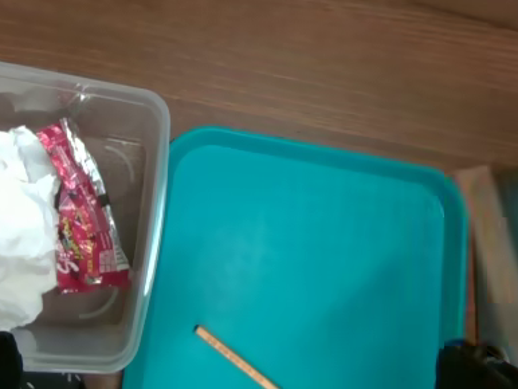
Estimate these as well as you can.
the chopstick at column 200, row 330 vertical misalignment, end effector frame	190mm down
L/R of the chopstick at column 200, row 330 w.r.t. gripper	left
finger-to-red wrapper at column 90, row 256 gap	278mm
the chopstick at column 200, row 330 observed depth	372mm
